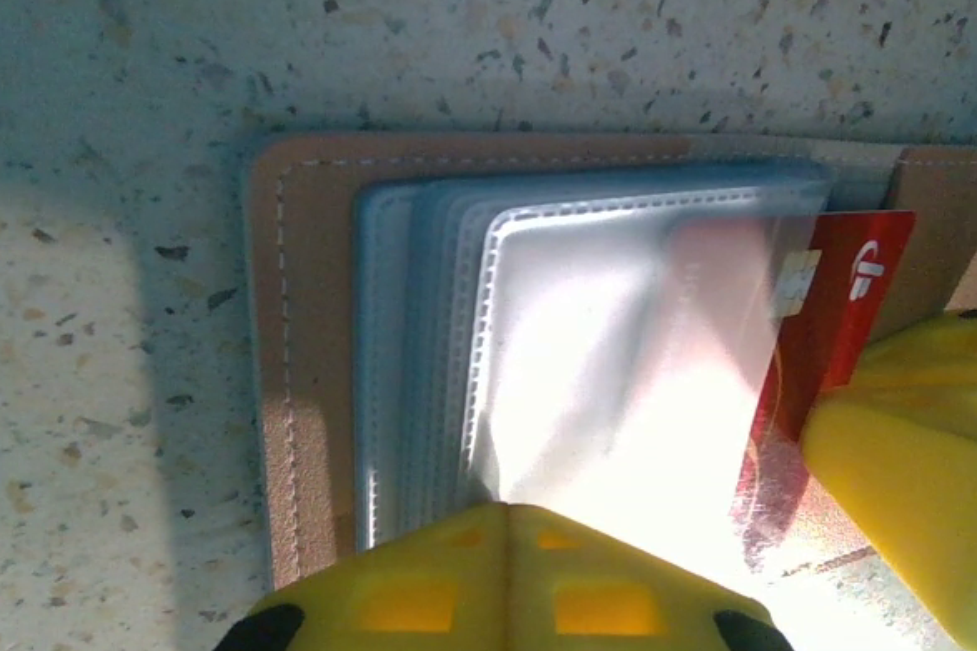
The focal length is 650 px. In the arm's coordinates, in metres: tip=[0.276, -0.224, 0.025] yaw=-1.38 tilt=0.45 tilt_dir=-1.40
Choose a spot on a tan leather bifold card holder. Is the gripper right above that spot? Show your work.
Tan leather bifold card holder: pixel (969, 248)
Spot straight below the gripper: (465, 473)
Error right in the image ≈ 0.103 m
Error up in the image ≈ 0.024 m
Image right, in the arm's axes = (cos(yaw), sin(yaw)) = (cos(-1.38), sin(-1.38)) = (0.190, -0.982)
Image up, in the arm's axes = (-sin(yaw), cos(yaw)) = (0.982, 0.190)
Move = error right × image right + error up × image up = 0.103 × (0.190, -0.982) + 0.024 × (0.982, 0.190) = (0.043, -0.097) m
Goal = tip + move = (0.276, -0.224) + (0.043, -0.097) = (0.319, -0.321) m
Length of the move = √(0.043² + (-0.097)²) = 0.106 m
Lined up (within 0.02 m)? 0.106 ≥ 0.02, so no
